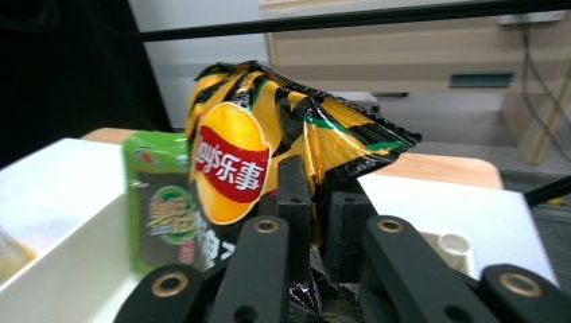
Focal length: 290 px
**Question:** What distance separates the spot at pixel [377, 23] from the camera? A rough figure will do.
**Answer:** 91 centimeters

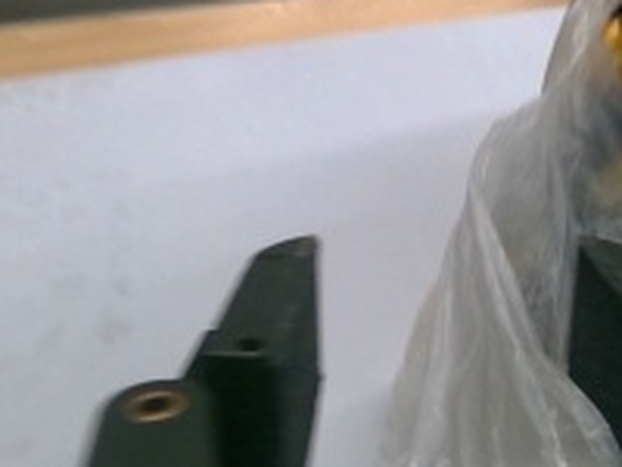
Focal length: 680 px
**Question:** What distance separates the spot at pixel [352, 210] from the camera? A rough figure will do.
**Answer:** 33 centimeters

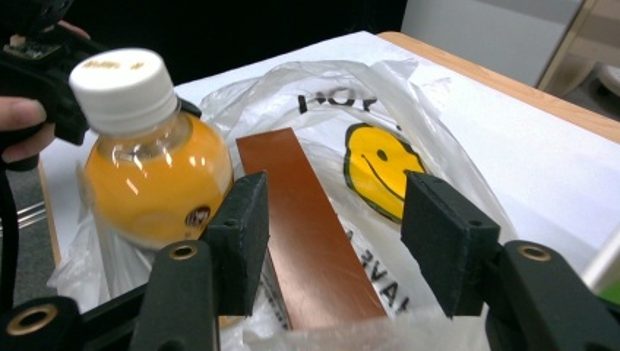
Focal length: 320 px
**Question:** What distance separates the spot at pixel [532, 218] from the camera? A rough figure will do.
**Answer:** 26 centimeters

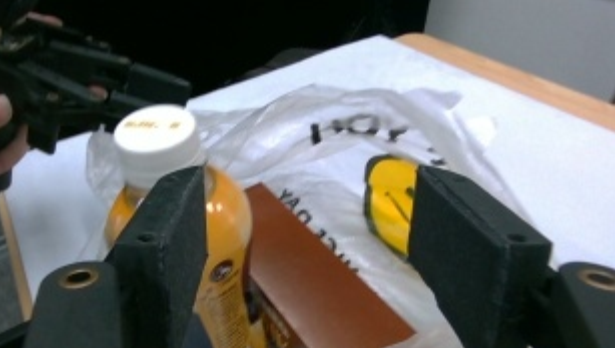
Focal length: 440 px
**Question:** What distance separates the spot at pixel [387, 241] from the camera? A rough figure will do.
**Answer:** 32 centimeters

